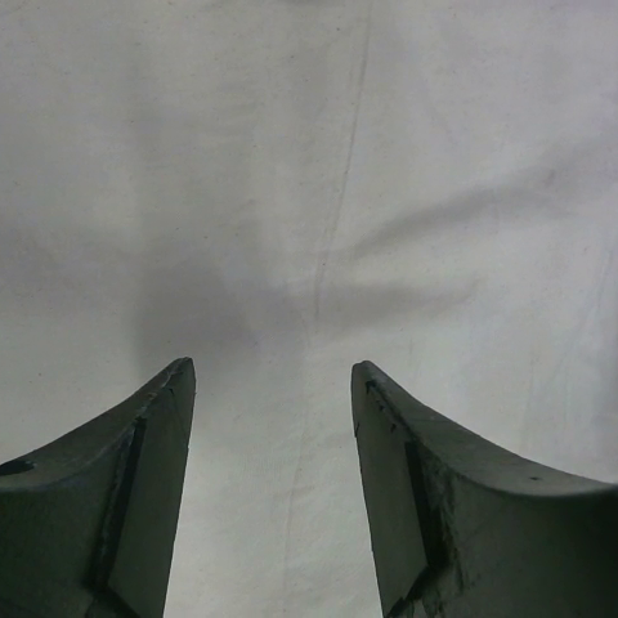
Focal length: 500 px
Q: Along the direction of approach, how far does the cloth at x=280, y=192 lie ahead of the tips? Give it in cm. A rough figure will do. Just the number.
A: 8
